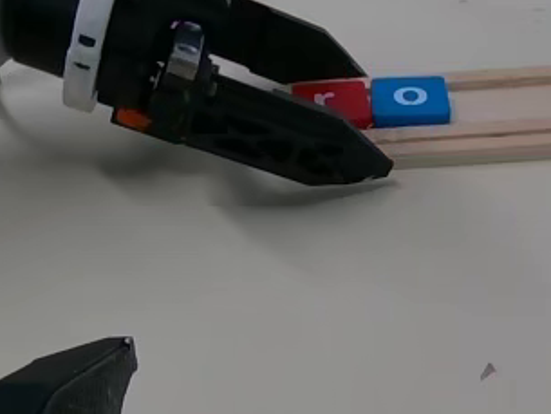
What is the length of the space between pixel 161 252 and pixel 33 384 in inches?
6.52

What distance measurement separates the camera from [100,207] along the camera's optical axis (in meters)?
0.262

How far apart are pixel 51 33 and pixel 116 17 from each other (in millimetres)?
26

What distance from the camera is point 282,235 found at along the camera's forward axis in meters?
0.242

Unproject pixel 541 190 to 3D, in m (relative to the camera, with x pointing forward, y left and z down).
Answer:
(0.255, -0.096, -0.006)

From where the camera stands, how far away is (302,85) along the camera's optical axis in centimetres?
29.4

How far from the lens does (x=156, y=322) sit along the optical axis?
8.50 inches

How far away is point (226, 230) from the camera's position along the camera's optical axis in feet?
0.808

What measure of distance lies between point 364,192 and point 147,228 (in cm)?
7.8

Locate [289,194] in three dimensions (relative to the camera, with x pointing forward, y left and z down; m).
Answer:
(0.259, -0.005, -0.004)

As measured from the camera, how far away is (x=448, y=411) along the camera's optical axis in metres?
0.183

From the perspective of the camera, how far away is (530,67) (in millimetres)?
303

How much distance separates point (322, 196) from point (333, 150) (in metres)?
0.019

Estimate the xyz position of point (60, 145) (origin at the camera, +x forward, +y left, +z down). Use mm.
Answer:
(297, 87, -24)

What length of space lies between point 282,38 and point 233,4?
23 millimetres

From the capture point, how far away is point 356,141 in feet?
0.809

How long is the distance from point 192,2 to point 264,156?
0.177ft

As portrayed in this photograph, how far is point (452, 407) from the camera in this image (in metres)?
0.184
